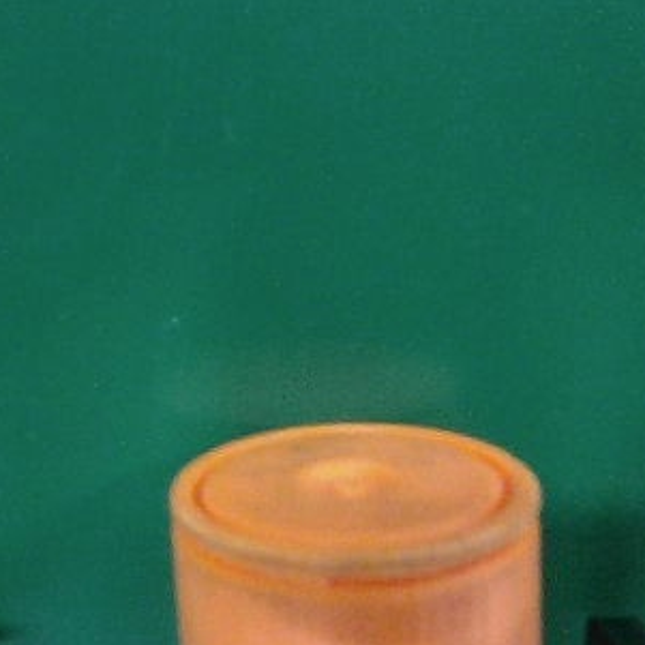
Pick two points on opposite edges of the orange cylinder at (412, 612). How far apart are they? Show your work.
Real size: about 4.8 cm
Edges: (178, 612), (541, 612)
Apparent size = 541 - 178 = 363 px
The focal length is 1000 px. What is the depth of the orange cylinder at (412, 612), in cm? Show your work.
Distance = focal length * real size / apparent size = 1000 * 4.8 / 363 = 13.2 cm
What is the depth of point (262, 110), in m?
0.132
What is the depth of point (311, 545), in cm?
12.3
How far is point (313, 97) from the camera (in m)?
0.132
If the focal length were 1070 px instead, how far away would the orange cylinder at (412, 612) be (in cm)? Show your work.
Distance = focal length * real size / apparent size = 1070 * 4.8 / 363 = 14.1 cm
